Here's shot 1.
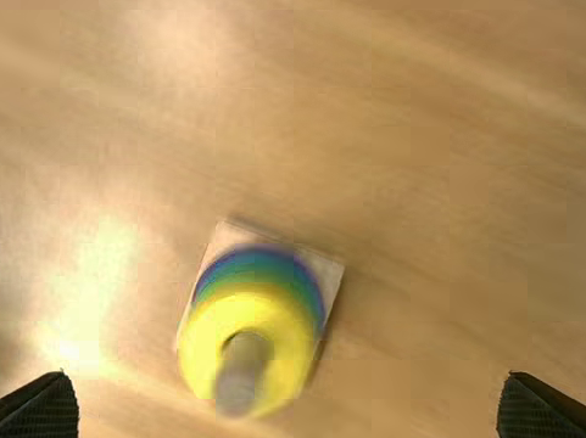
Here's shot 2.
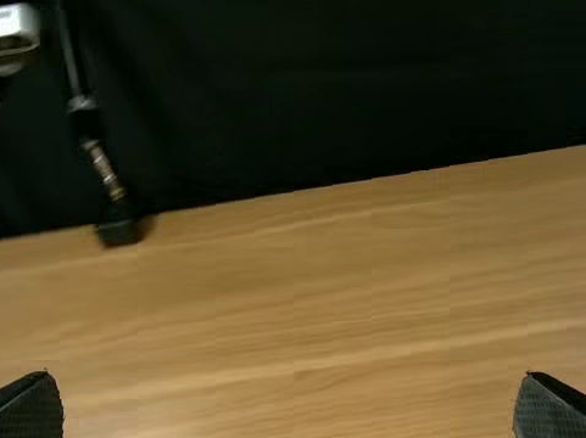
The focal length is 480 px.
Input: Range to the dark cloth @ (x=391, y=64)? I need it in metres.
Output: Close to 0.591 meters.
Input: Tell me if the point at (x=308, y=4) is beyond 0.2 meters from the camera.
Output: yes
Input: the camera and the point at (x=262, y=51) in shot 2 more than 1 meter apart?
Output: no
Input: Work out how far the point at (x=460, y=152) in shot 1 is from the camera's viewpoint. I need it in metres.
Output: The depth is 0.315 meters.
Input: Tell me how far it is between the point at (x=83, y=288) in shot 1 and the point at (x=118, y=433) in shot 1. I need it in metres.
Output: The distance is about 0.098 meters.
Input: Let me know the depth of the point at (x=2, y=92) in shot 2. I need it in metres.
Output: The point at (x=2, y=92) in shot 2 sits about 0.422 meters away.
